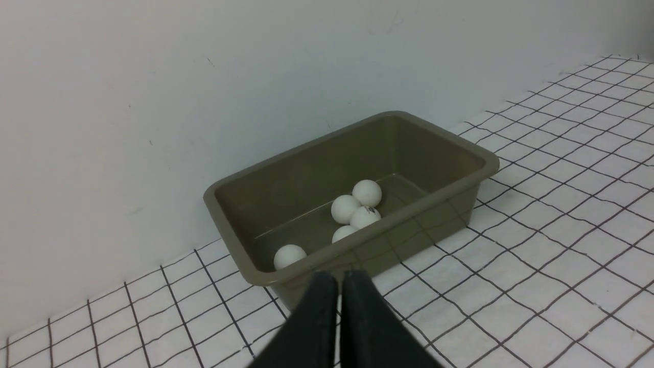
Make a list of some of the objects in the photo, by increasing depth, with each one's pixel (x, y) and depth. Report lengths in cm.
white ball: [288, 254], 52.9 cm
white ball: [342, 232], 53.8 cm
white ball: [364, 216], 55.6 cm
white ball: [342, 208], 59.1 cm
white ball: [368, 192], 59.5 cm
olive green bin: [272, 215], 62.4 cm

